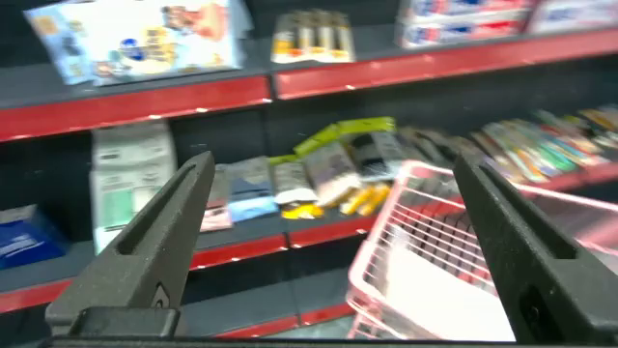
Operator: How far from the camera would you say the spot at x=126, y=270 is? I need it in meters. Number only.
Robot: 0.073
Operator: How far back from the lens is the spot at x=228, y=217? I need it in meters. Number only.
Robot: 0.785
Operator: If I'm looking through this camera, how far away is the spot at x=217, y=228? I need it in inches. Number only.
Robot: 31.0
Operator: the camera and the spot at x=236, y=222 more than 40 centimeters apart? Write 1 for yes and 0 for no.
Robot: 1
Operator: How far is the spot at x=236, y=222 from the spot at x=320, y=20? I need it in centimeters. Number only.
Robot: 50.8
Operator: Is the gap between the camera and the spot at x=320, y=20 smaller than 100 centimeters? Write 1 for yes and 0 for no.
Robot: 1
